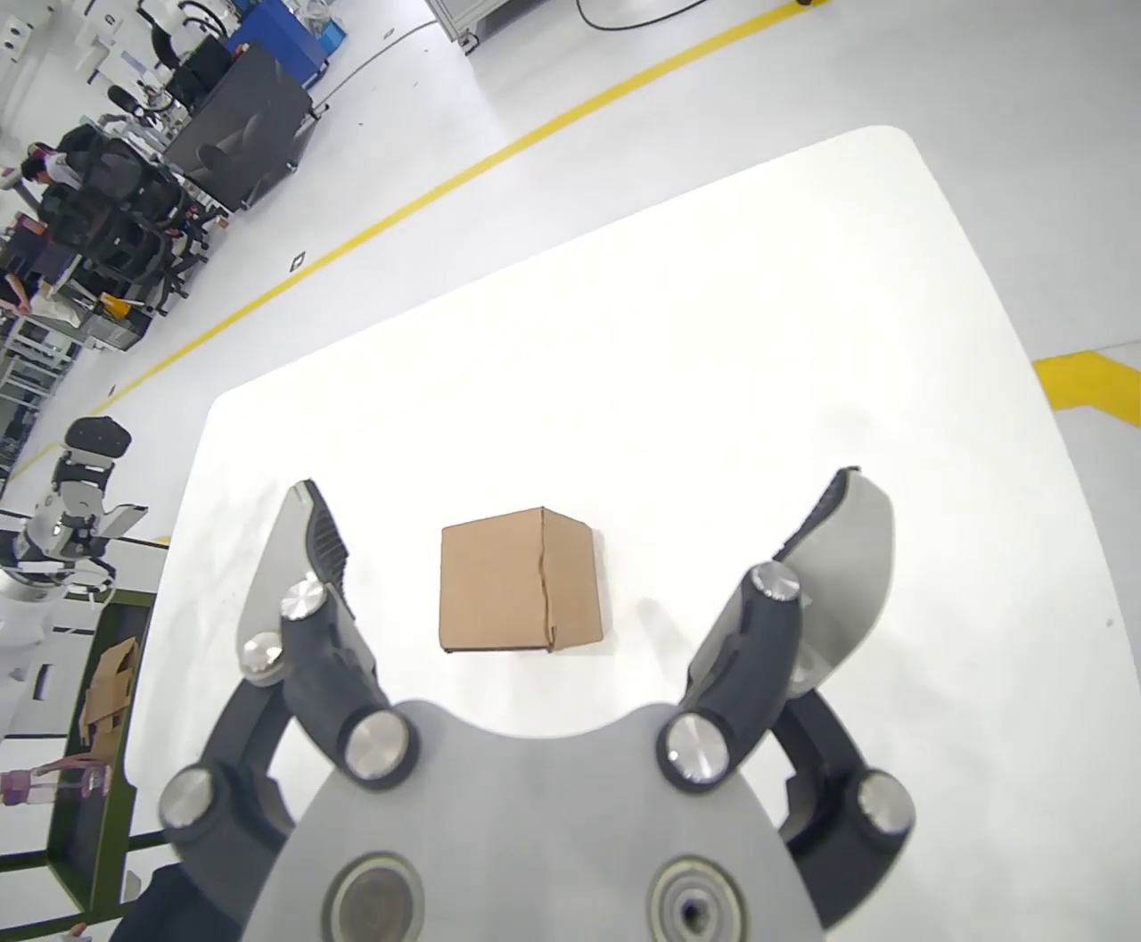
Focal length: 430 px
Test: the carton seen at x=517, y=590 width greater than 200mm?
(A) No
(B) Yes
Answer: A
